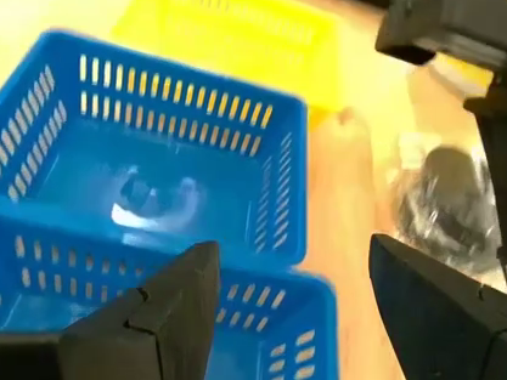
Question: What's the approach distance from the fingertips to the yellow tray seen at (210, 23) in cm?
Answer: roughly 25.0 centimetres

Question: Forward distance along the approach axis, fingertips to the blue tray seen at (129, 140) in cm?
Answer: roughly 15.3 centimetres

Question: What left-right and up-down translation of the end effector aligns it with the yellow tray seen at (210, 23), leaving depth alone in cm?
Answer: left 4.8 centimetres, then up 6.6 centimetres

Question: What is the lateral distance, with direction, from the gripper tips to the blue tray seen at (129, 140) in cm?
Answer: left 9.3 centimetres

